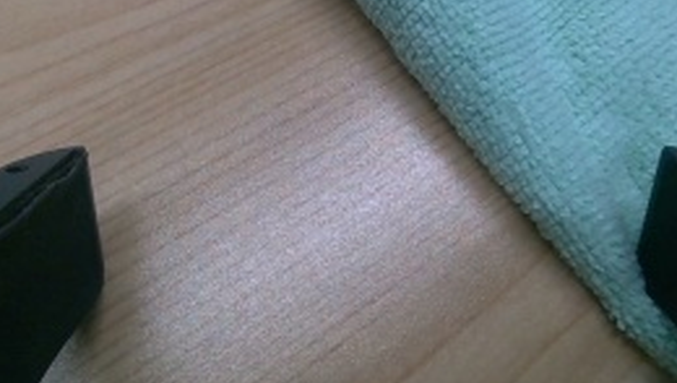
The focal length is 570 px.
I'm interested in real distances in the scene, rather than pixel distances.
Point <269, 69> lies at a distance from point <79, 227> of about 5cm.
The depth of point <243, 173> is 10cm.
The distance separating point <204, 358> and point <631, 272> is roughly 7cm.
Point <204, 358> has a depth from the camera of 9cm.
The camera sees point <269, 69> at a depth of 11cm.
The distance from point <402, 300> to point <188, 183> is 4cm.
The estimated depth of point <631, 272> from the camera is 9cm.
